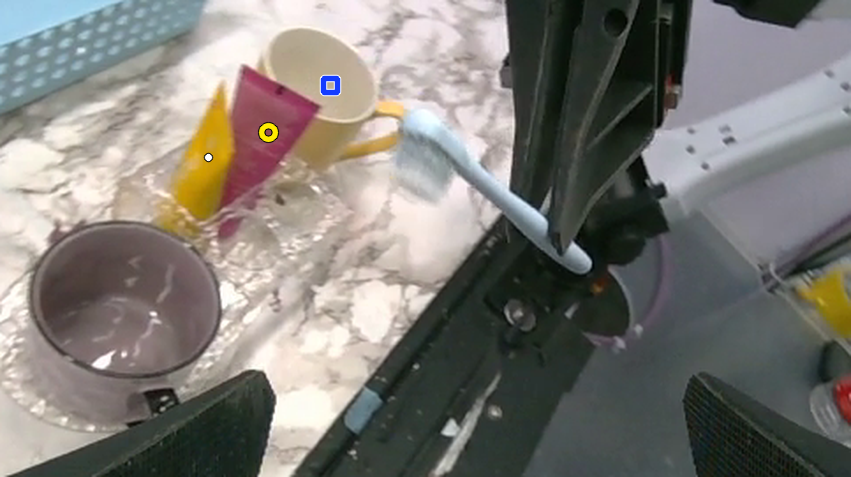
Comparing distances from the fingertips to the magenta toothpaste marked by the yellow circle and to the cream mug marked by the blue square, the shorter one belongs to the magenta toothpaste.
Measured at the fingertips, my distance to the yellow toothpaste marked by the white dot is 28.0 cm.
